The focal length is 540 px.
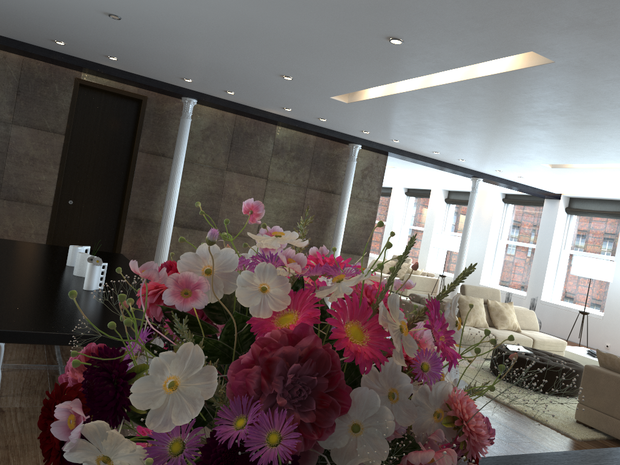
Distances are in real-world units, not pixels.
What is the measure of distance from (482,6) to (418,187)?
1271cm

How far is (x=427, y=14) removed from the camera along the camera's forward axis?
3676 millimetres

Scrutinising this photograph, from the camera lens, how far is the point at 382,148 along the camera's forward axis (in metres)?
9.34

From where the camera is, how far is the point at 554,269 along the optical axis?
11.8 meters

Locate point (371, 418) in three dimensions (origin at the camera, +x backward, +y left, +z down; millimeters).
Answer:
(-472, -54, 164)

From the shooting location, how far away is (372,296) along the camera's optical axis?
58cm

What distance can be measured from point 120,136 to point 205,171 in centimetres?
133

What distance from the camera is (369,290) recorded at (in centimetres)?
58

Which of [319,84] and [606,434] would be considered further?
[319,84]

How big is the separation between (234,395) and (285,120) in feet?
26.9

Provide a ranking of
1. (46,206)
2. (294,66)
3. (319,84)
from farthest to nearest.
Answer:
1. (46,206)
2. (319,84)
3. (294,66)

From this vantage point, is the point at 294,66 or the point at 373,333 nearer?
the point at 373,333

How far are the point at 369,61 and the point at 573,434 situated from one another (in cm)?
383

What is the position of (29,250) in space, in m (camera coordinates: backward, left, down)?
(-4.87, 2.54, 0.17)

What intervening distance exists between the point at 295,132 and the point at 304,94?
7.66 ft

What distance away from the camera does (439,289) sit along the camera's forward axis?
1446 cm

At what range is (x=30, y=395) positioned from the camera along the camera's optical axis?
3530 mm

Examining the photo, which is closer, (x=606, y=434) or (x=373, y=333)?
(x=373, y=333)

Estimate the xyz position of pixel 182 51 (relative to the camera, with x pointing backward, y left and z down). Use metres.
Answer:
(-5.76, 1.37, -1.94)

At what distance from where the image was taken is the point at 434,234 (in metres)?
15.1

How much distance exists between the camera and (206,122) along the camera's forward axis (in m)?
8.28

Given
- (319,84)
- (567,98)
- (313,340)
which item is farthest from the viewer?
(319,84)

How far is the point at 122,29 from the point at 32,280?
9.58ft
